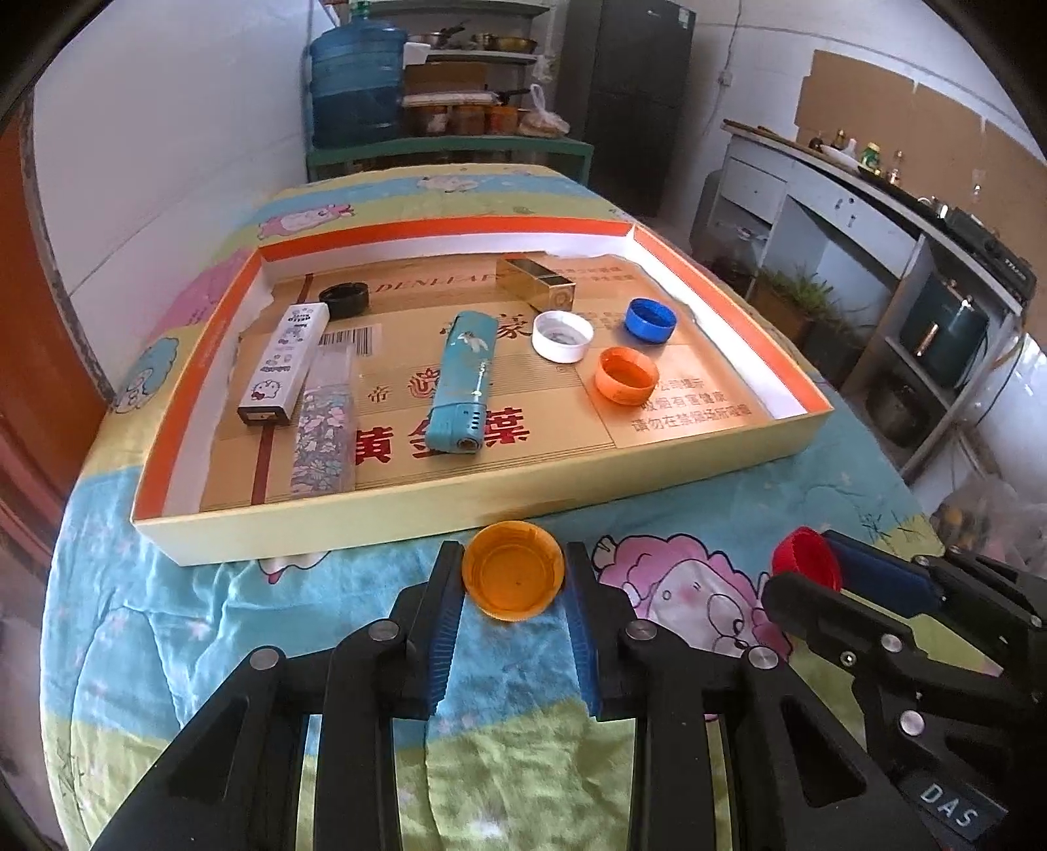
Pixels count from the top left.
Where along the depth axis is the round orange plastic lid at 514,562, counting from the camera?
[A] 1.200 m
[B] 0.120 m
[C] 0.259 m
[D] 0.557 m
B
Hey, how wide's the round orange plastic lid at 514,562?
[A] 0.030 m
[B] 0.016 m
A
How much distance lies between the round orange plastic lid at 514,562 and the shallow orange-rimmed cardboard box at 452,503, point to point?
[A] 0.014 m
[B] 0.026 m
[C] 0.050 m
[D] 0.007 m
B
